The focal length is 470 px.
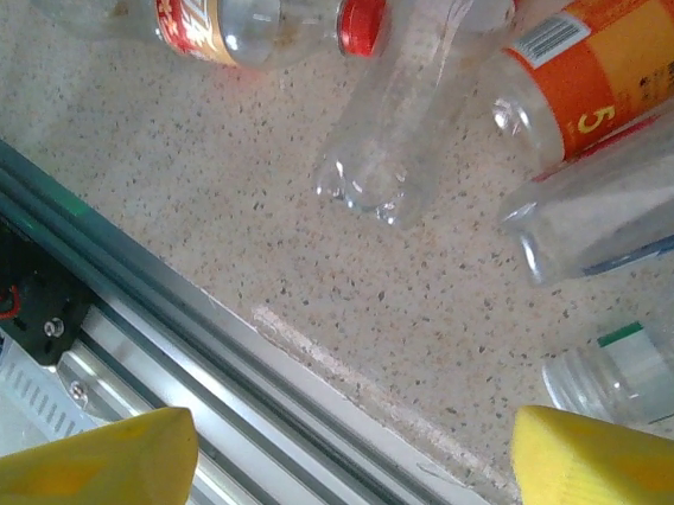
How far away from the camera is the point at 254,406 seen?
29.3 cm

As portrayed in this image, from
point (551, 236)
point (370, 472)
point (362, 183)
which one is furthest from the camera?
point (370, 472)

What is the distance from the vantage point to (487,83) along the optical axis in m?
0.209

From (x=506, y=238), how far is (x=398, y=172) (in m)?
0.073

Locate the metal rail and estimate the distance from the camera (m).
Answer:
[190, 374], 0.312 m

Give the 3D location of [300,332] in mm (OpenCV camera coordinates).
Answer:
(-22, 49, 283)

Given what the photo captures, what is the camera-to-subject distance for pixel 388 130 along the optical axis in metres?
0.218

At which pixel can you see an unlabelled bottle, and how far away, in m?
(396, 125), 0.219 m

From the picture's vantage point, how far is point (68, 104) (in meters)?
0.365

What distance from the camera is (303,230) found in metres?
0.286

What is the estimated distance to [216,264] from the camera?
0.308m

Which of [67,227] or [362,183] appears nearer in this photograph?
[362,183]

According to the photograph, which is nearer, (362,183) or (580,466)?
(580,466)

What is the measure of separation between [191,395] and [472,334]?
18.9 cm

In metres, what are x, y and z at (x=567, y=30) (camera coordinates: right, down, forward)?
(0.093, -0.089, 0.184)

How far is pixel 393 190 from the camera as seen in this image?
0.218 metres

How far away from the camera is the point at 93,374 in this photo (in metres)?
0.342

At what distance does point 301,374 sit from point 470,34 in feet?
0.673

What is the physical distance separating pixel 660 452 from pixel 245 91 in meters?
0.295

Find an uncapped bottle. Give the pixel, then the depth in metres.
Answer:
(629, 374), 0.187 metres
